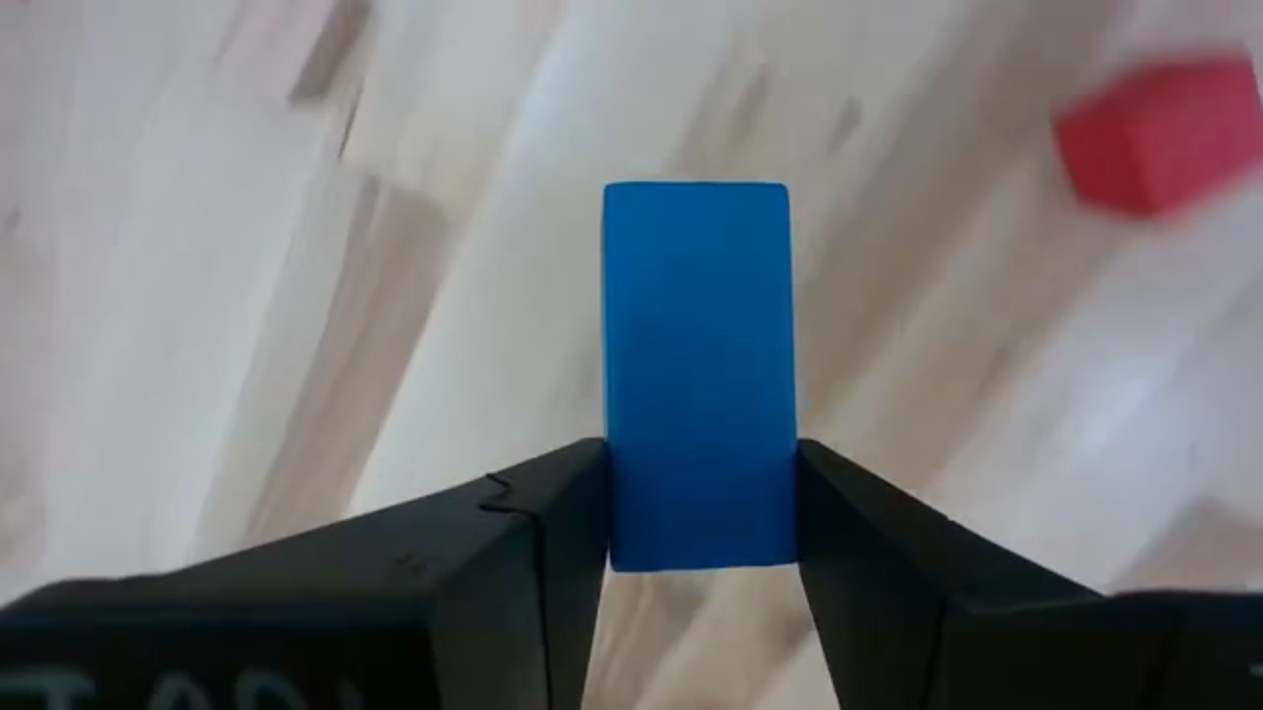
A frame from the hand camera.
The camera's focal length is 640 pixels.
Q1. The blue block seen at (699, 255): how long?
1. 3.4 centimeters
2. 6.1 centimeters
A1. 2

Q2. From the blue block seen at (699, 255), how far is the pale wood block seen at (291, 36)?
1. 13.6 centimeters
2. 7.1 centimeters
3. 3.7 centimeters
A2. 1

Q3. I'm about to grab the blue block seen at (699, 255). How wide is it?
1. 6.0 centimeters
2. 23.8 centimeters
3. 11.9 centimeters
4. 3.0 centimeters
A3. 4

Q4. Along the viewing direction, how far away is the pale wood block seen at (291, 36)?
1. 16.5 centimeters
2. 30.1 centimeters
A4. 1

